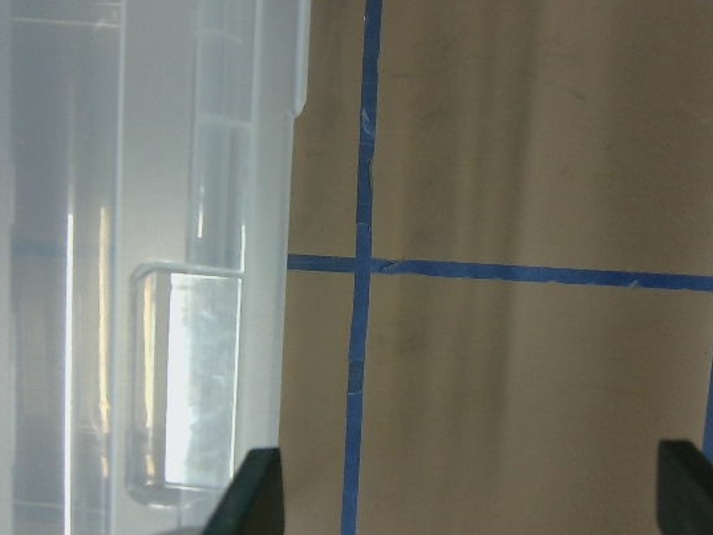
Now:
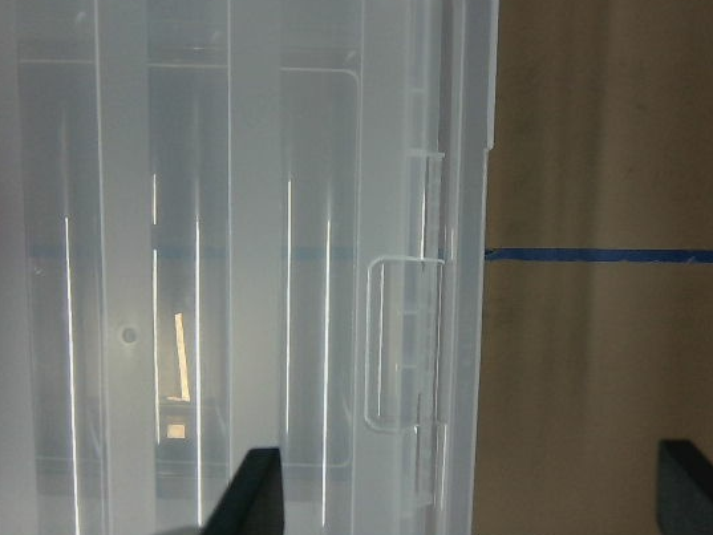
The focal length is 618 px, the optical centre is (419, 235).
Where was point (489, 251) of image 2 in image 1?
[388, 263]
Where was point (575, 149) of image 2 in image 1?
[498, 143]
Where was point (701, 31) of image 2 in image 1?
[655, 7]
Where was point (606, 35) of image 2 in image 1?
[539, 6]
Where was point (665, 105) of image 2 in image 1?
[609, 95]
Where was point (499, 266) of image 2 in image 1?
[402, 281]
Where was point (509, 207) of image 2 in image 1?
[415, 211]
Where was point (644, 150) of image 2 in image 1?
[582, 149]
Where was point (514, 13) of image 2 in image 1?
out of view
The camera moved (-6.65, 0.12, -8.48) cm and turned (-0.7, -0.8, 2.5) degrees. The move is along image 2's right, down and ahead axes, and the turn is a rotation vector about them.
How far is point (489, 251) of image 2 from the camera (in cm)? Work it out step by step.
Same point in image 1: (388, 263)
Lens distortion: small
Corrected for the turn = (388, 263) rotated by (0.7, 0.8, -2.5) degrees = (398, 257)
Shift in x = 398 - 489 = -91 px
Pixels from centre = 398 - 419 = -21 px
Depth = (focal length * move right - pixels from centre * move ahead) / shift = (618 * (-6.65) - (-21) * (-8.48)) / (-91) = (-4109.7 - 178.08) / (-91) = -4287.78 / (-91) = 47.1 cm
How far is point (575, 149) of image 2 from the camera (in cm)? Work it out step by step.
Same point in image 1: (498, 143)
Lens distortion: small
Corrected for the turn = (498, 143) rotated by (0.7, 0.8, -2.5) degrees = (503, 132)
Shift in x = 503 - 575 = -72 px
Pixels from centre = 503 - 419 = 84 px
Depth = (focal length * move right - pixels from centre * move ahead) / shift = (618 * (-6.65) - 84 * (-8.48)) / (-72) = (-4109.7 - (-712.32)) / (-72) = -3397.38 / (-72) = 47.2 cm
